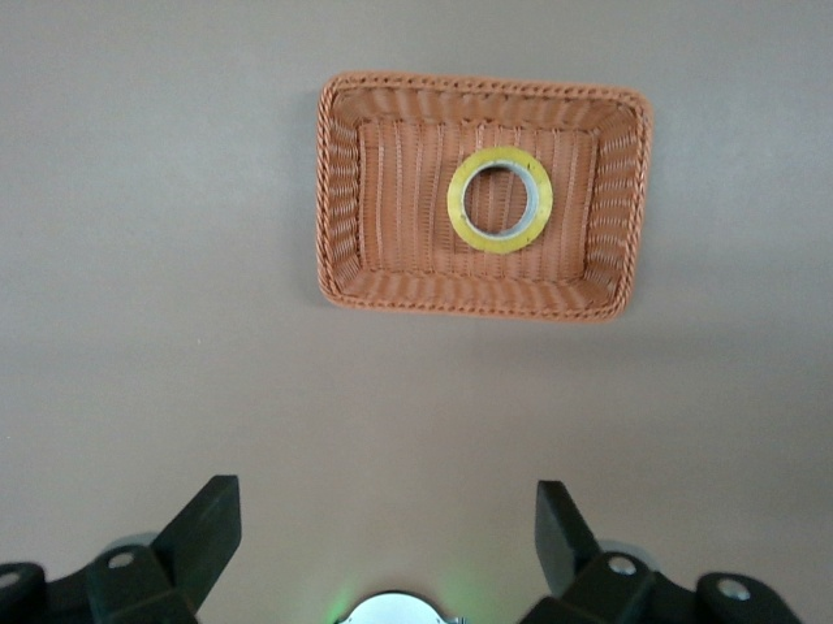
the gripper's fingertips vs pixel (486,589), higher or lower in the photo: higher
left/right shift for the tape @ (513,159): 10.8 centimetres to the right
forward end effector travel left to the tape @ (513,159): 38.6 centimetres
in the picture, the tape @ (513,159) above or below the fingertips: above
